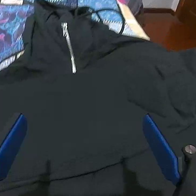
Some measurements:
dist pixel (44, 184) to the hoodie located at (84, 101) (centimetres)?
15.5 centimetres
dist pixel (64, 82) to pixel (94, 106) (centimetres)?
7.7 centimetres
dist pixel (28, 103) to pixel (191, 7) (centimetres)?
220.6 centimetres
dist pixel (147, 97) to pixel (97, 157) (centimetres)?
13.6 centimetres
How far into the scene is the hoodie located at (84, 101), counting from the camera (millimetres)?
292 millimetres
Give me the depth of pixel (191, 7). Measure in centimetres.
163.3 centimetres
